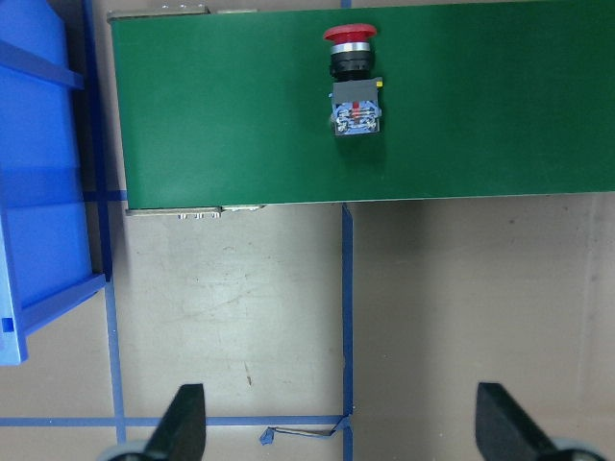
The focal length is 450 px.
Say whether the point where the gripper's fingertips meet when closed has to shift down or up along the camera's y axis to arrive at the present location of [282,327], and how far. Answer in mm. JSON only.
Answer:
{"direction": "down", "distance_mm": 38}

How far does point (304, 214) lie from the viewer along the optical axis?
0.43m

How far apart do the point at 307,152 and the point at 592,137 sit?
22.8 centimetres

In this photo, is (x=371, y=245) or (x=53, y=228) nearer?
(x=53, y=228)

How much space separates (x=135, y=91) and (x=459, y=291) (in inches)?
13.63

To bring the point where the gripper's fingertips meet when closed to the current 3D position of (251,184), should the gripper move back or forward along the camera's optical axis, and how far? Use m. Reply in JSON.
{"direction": "forward", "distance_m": 0.201}

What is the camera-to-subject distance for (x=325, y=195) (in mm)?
361

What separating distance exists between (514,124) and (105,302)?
41.1 cm

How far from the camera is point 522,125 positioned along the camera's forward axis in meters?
0.35

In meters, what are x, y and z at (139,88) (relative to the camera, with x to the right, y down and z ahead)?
(-0.134, -0.113, 0.352)

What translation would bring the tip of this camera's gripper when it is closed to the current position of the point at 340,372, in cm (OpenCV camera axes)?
(1.9, 8.6, 29.6)

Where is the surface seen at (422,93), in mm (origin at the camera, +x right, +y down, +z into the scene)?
(89, -110, 352)

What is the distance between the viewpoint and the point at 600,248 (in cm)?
43.6

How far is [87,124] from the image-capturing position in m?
0.42

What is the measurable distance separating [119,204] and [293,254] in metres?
0.18

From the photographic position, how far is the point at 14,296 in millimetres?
309

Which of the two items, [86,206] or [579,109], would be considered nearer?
[579,109]

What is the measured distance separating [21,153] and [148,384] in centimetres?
25.6

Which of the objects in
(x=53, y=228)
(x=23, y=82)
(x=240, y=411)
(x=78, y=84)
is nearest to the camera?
(x=23, y=82)

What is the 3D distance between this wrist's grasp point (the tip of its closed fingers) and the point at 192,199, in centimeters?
24.5

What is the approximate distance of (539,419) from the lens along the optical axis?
0.46 m

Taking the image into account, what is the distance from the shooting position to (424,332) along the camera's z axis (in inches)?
17.71

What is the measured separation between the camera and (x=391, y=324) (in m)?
0.45

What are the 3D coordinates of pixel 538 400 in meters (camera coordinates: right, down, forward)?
(0.236, 0.173, 0.459)

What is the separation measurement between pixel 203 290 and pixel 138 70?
0.21m

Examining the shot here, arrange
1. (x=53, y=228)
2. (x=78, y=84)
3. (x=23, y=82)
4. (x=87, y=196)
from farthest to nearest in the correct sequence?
1. (x=87, y=196)
2. (x=78, y=84)
3. (x=53, y=228)
4. (x=23, y=82)

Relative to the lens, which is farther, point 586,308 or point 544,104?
point 586,308
